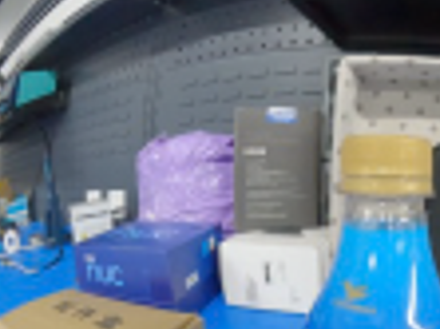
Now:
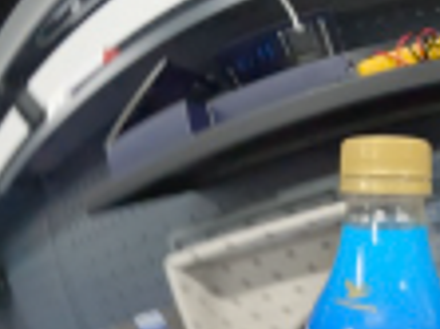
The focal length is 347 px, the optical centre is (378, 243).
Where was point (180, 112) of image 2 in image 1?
out of view
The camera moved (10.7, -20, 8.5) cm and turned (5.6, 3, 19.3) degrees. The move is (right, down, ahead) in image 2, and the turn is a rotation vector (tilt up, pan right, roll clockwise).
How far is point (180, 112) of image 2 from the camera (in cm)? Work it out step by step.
Same point in image 1: out of view, so can't triangulate
Depth ~ 33.5 cm
